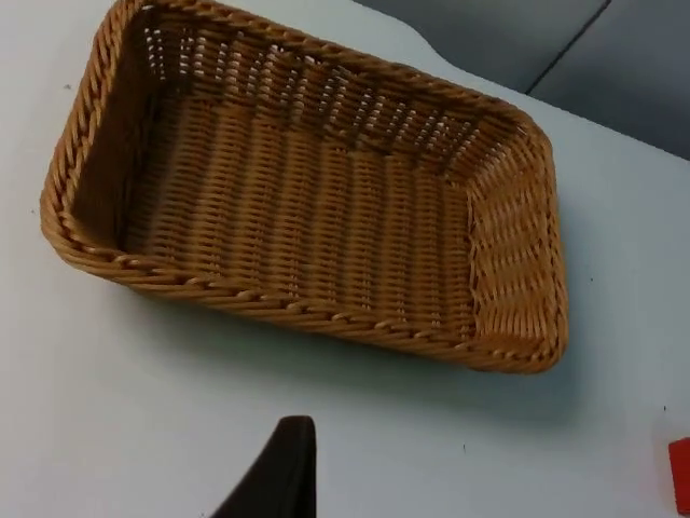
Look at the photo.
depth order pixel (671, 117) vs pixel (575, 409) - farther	pixel (671, 117)
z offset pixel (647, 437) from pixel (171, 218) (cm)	7
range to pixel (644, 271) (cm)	56
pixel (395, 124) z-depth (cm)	48
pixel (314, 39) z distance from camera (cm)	44
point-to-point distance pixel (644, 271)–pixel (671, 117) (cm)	22
